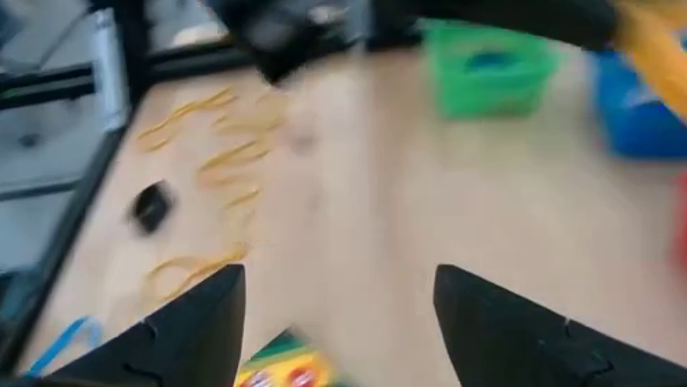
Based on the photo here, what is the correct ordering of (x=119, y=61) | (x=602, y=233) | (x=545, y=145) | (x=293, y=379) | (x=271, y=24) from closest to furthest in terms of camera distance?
1. (x=271, y=24)
2. (x=293, y=379)
3. (x=602, y=233)
4. (x=545, y=145)
5. (x=119, y=61)

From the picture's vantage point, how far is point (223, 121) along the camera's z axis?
523mm

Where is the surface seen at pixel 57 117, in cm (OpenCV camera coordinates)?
(-155.5, -41.3, 230.1)

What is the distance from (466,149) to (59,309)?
383 mm

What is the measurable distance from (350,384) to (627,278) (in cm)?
19.9

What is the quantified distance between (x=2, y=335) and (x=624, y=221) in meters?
0.47

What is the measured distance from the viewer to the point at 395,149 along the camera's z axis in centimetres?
44.8

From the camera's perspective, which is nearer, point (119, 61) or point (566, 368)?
point (566, 368)

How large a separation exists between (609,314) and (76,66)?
0.72 meters

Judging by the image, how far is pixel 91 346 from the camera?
1.027 ft

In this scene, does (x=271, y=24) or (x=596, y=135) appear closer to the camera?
(x=271, y=24)

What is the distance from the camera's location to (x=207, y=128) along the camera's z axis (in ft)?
1.70

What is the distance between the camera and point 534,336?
0.07 m

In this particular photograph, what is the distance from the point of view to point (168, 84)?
0.61 m

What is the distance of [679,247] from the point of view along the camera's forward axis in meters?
0.32

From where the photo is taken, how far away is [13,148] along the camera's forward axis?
212.3cm

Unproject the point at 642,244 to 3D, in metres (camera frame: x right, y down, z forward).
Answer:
(0.211, 0.036, 0.335)

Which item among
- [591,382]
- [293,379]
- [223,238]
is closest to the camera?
[591,382]

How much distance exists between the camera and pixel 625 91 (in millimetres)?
407

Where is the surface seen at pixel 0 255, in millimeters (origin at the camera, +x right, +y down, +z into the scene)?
(-1282, 230, 1548)

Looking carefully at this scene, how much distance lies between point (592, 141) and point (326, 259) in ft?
0.87

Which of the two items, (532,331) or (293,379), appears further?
(293,379)

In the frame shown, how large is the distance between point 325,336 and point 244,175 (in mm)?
202
